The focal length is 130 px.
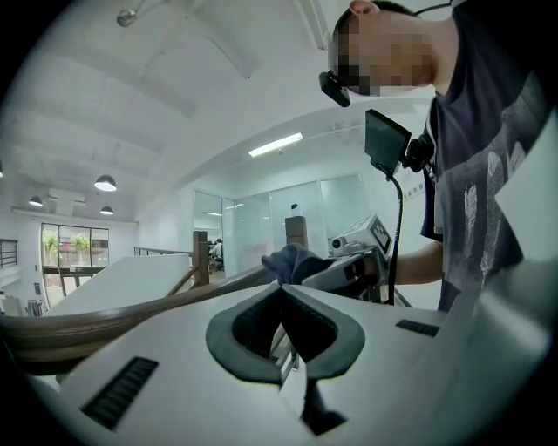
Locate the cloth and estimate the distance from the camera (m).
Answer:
(293, 260), 0.171 m

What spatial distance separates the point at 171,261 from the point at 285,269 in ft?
5.669

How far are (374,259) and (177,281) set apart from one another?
1.882 metres

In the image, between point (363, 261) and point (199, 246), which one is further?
point (199, 246)

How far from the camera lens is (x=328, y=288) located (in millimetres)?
144

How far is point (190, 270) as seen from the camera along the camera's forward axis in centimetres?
145.2

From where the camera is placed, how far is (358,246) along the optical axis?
18.7 centimetres

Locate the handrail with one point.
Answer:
(86, 324)

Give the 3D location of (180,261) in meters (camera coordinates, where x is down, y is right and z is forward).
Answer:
(0.487, -1.224, 1.344)

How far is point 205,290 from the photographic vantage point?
24.2 cm

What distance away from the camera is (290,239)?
0.983m

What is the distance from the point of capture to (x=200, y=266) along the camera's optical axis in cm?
150.7

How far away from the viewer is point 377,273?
0.513 feet

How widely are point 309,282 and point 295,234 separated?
835 mm

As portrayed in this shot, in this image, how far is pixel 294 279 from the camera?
0.504 feet

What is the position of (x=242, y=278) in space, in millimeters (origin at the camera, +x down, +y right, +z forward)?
(156, -104, 341)

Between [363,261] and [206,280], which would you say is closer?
[363,261]

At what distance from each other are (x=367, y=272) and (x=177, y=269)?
1.842 m
